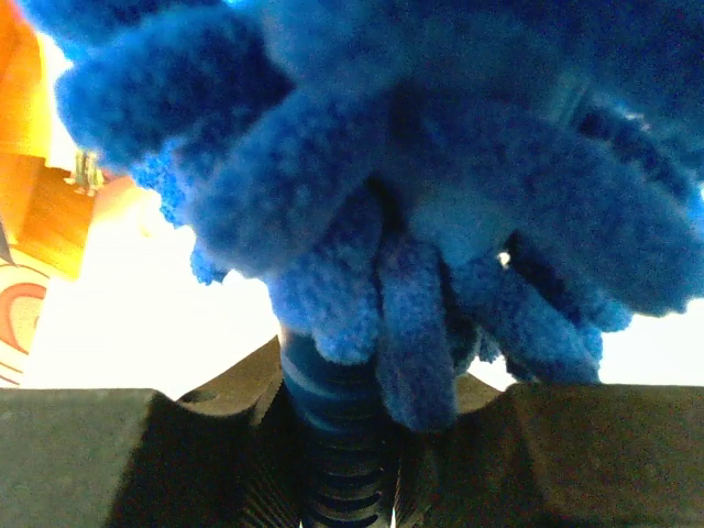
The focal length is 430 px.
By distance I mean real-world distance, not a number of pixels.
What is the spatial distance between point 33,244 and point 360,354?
0.553 m

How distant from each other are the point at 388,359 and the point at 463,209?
0.025m

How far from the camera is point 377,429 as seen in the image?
3.46 inches

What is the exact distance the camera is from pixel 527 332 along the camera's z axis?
6.6cm

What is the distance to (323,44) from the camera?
49 mm

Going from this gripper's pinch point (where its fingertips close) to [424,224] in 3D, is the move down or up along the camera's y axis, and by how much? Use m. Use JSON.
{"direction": "up", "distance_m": 0.024}

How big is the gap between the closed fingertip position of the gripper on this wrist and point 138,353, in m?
0.351

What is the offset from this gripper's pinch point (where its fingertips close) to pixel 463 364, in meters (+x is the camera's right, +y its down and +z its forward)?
(0.021, 0.000, -0.074)

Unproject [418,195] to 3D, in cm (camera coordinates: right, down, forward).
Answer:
(0.9, -1.0, 6.1)

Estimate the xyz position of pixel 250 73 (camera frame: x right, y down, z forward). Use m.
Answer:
(-0.012, -0.023, 0.051)

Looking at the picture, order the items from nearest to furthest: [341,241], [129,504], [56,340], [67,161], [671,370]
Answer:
[129,504] → [341,241] → [671,370] → [67,161] → [56,340]

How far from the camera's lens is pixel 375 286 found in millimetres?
66

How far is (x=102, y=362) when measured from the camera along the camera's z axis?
43.6 cm

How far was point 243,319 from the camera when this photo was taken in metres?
0.393

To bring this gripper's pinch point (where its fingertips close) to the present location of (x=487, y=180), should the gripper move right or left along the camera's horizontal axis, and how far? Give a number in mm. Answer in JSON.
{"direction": "right", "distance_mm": 20}

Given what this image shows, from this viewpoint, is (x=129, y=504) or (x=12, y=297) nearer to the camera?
(x=129, y=504)

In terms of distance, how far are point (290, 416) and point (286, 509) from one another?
0.72 inches

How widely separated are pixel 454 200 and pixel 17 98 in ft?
1.579

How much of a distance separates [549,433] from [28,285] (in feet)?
2.297

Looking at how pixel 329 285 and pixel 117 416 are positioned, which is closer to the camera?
pixel 117 416

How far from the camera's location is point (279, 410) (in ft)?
0.244

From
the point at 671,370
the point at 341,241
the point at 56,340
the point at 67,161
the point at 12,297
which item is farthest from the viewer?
the point at 12,297

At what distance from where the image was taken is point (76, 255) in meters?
0.530

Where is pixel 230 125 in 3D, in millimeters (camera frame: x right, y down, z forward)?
(-15, -17, 52)

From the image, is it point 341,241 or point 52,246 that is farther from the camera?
point 52,246

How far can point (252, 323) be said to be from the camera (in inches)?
15.26
